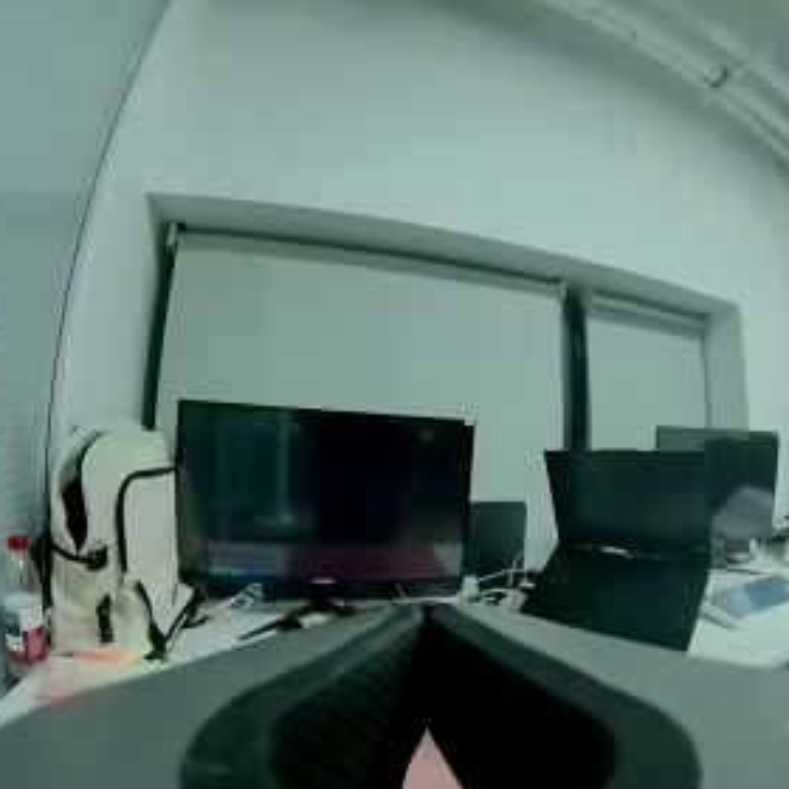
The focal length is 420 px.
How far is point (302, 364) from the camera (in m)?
1.201
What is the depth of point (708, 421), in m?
1.708
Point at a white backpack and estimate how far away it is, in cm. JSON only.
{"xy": [114, 545], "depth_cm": 58.6}
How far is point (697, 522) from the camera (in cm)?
73.0
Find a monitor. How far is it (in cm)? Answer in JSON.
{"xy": [294, 500], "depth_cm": 83.6}
